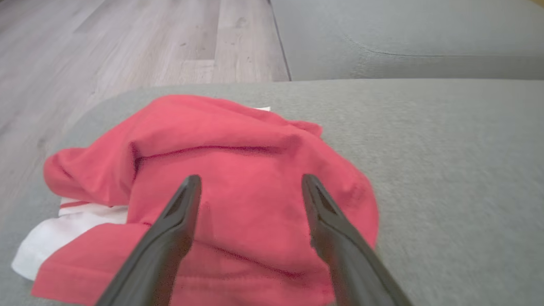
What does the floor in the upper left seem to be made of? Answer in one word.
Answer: Wood
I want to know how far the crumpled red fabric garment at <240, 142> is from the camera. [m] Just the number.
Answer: 0.118
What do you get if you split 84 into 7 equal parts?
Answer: Each part is 12.
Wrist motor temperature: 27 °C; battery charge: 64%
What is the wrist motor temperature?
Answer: 27 °C
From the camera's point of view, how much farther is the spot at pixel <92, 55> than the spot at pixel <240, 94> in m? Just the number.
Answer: 0.740
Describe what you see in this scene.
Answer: A crumpled red cloth item with some white parts lies on a grey padded surface. Two dark gripper fingers reach in from the bottom of the view. Behind it are a pale plank floor and another grey surface.
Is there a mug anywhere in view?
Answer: No, there's no mug.
